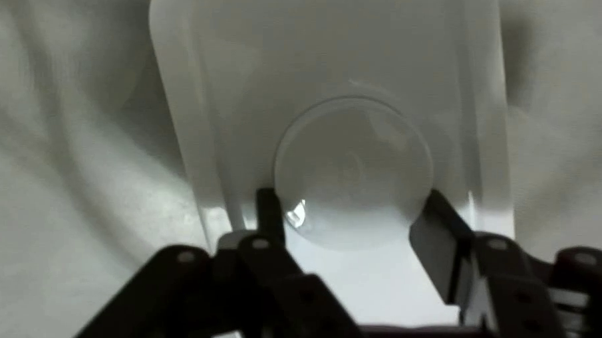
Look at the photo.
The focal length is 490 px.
Prompt: What's the round button's width?
(a) 50 millimetres
(b) 23 millimetres
Response: (a) 50 millimetres

Prompt: Roughly how far is the round button at [352, 157] from the white lid at [326, 21] in the actual scene?
(a) 44 millimetres
(b) 209 millimetres
(c) 455 millimetres
(d) 96 millimetres
Response: (a) 44 millimetres

